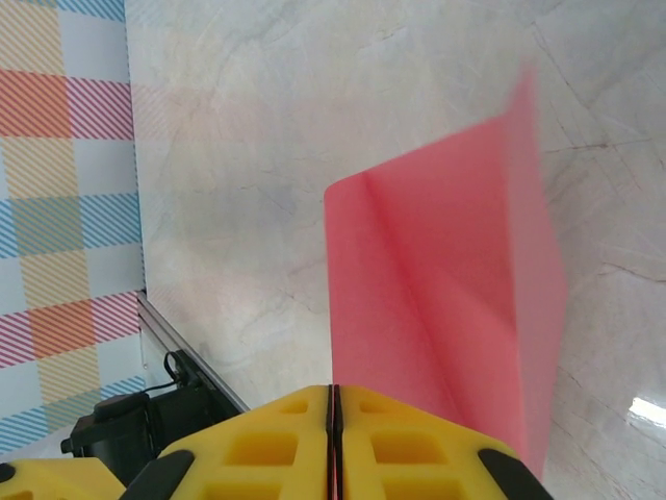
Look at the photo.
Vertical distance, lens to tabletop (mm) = 179
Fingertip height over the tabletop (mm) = 125
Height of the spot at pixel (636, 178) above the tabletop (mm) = 0
